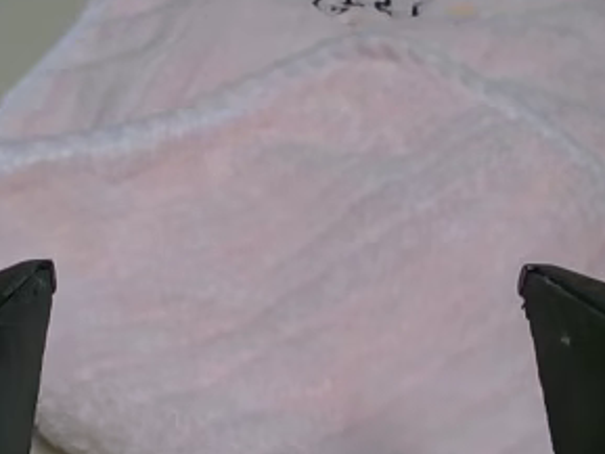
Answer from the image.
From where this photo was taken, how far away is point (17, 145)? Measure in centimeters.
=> 23.2 centimeters
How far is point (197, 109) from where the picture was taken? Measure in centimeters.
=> 25.9 centimeters
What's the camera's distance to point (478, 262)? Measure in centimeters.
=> 23.6 centimeters
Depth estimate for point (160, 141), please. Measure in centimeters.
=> 24.8 centimeters
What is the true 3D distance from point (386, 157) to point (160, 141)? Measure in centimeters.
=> 7.0 centimeters
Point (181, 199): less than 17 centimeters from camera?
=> no
